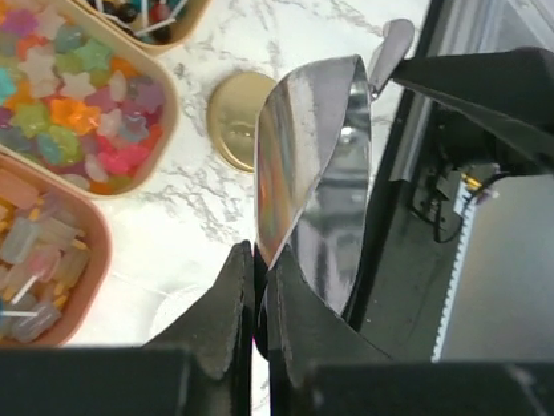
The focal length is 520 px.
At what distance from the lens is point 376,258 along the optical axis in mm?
527

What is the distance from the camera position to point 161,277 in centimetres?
38.5

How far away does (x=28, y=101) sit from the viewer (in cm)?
31.3

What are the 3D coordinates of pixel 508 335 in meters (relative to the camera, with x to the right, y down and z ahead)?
(0.292, 0.161, 0.668)

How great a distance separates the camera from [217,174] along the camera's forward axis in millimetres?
417

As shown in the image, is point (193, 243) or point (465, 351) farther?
point (465, 351)

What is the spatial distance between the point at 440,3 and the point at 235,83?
0.35m

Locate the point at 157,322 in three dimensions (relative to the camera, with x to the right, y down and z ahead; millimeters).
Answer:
(-88, 83, 383)

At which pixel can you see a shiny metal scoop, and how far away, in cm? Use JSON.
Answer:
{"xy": [314, 172], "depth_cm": 14.1}

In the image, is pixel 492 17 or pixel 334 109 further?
pixel 492 17

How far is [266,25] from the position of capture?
1.479ft

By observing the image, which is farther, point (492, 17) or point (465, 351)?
point (492, 17)

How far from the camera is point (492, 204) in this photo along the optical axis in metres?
0.66

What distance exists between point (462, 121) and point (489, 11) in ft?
0.70

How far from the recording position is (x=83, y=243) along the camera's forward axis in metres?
0.33

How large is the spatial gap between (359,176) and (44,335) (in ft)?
0.81

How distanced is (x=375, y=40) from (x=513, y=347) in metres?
0.43

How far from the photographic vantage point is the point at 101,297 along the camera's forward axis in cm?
35.8
